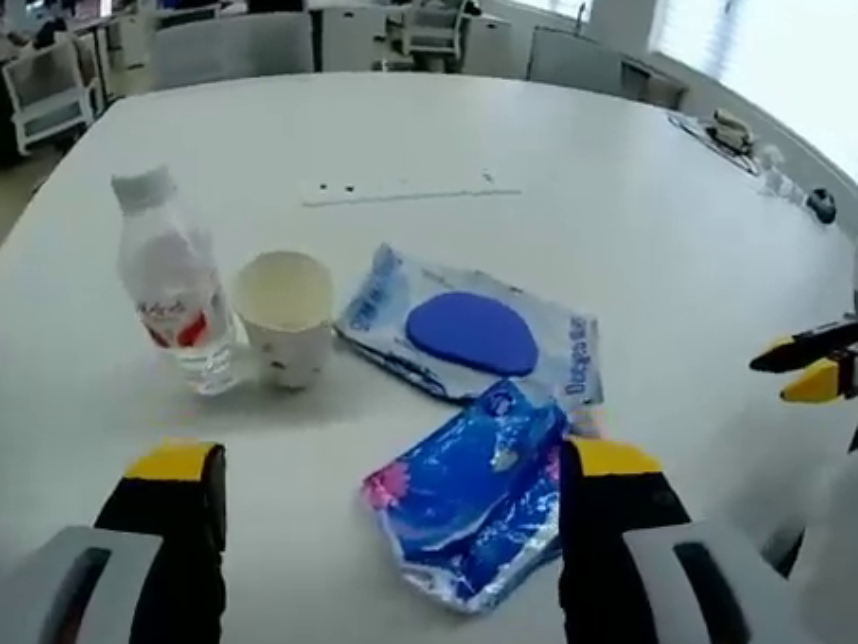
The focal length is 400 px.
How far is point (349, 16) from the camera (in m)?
2.627
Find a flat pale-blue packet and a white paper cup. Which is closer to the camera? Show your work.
Flat pale-blue packet: at (381, 307), depth ≈ 32.6 cm
White paper cup: at (283, 317), depth ≈ 25.5 cm
Depths: 25.5 < 32.6
Answer: white paper cup
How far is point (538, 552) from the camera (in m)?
0.175
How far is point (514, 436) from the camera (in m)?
0.230
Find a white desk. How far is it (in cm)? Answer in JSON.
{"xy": [531, 169], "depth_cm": 58.3}
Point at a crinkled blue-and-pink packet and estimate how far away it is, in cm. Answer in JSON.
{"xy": [470, 465], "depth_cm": 22.1}
